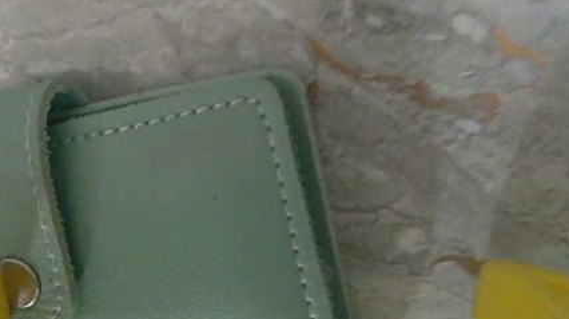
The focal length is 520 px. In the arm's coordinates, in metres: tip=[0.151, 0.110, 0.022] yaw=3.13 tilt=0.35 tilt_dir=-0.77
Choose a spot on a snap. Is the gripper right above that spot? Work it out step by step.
Snap: pixel (16, 280)
Going straight down, the gripper lands at: (241, 290)
Offset right in the image ≈ -0.042 m
Offset up in the image ≈ 0.001 m
Image right, in the arm's axes = (cos(yaw), sin(yaw)) = (cos(3.13), sin(3.13)) = (-1.000, 0.012)
Image up, in the arm's axes = (-sin(yaw), cos(yaw)) = (-0.012, -1.000)
Move = offset right × image right + offset up × image up = -0.042 × (-1.000, 0.012) + 0.001 × (-0.012, -1.000) = (0.042, -0.002) m
New position = tip + move = (0.151, 0.110) + (0.042, -0.002) = (0.193, 0.108) m
Distance to move = √(0.042² + (-0.002)²) = 0.042 m
Lined up (within 0.02 m)? 0.042 ≥ 0.02, so no
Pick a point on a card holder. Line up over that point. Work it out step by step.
Card holder: pixel (167, 267)
Going straight down, the gripper lands at: (241, 290)
Offset right in the image ≈ -0.014 m
Offset up in the image ≈ 0.003 m
Image right, in the arm's axes = (cos(yaw), sin(yaw)) = (cos(3.13), sin(3.13)) = (-1.000, 0.012)
Image up, in the arm's axes = (-sin(yaw), cos(yaw)) = (-0.012, -1.000)
Move = offset right × image right + offset up × image up = -0.014 × (-1.000, 0.012) + 0.003 × (-0.012, -1.000) = (0.014, -0.003) m
New position = tip + move = (0.151, 0.110) + (0.014, -0.003) = (0.165, 0.107) m
Distance to move = √(0.014² + (-0.003)²) = 0.014 m
Lined up already (within 0.02 m)? 0.014 < 0.02, so yes
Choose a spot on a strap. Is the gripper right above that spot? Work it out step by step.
Strap: pixel (0, 174)
Going straight down, the gripper lands at: (241, 290)
Offset right in the image ≈ -0.045 m
Offset up in the image ≈ 0.020 m
Image right, in the arm's axes = (cos(yaw), sin(yaw)) = (cos(3.13), sin(3.13)) = (-1.000, 0.012)
Image up, in the arm's axes = (-sin(yaw), cos(yaw)) = (-0.012, -1.000)
Move = offset right × image right + offset up × image up = -0.045 × (-1.000, 0.012) + 0.020 × (-0.012, -1.000) = (0.045, -0.021) m
New position = tip + move = (0.151, 0.110) + (0.045, -0.021) = (0.196, 0.089) m
Distance to move = √(0.045² + (-0.021)²) = 0.050 m
Lined up (within 0.02 m)? 0.050 ≥ 0.02, so no
